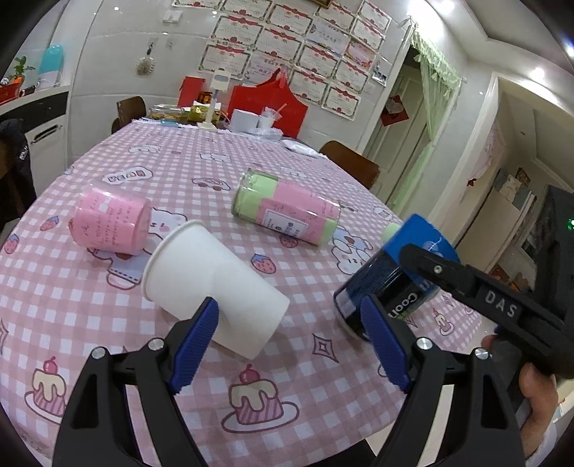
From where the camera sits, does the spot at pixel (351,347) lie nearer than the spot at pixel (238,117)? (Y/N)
Y
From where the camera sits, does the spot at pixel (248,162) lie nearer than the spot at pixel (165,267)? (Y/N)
N
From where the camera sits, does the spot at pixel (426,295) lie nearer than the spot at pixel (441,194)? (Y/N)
Y
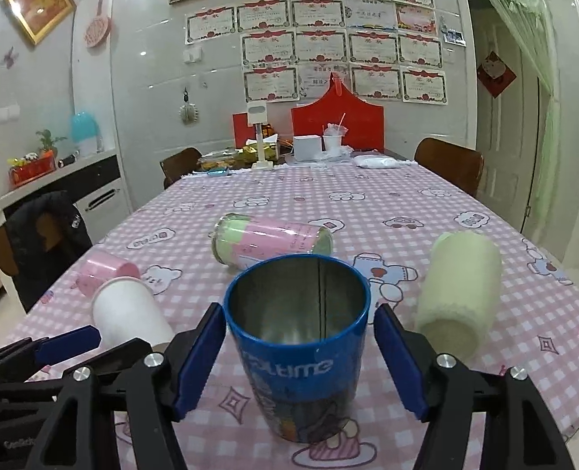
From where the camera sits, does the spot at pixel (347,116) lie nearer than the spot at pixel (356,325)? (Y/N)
N
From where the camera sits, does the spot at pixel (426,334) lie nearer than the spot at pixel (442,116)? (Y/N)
Y
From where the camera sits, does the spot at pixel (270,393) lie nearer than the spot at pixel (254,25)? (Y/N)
Y
